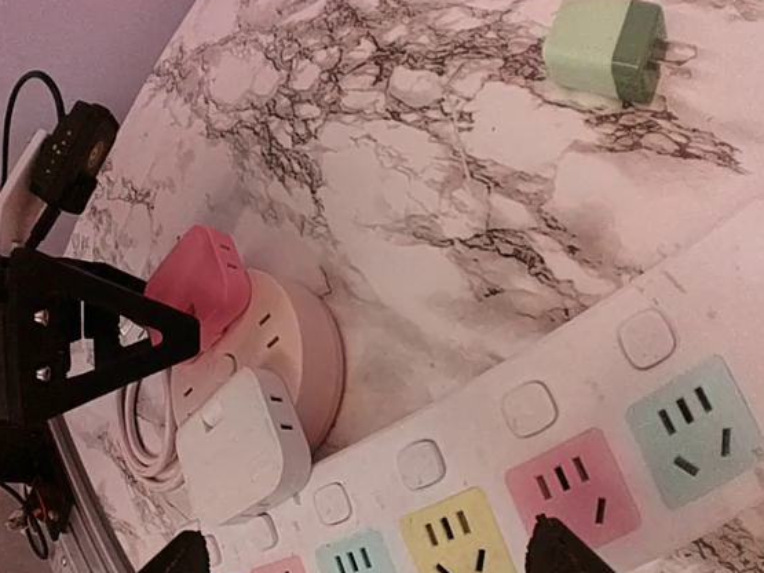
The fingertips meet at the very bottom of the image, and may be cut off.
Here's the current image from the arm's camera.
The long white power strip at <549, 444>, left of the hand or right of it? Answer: right
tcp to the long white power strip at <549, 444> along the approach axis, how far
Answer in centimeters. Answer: 4.0 cm
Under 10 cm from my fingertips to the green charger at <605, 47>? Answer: no
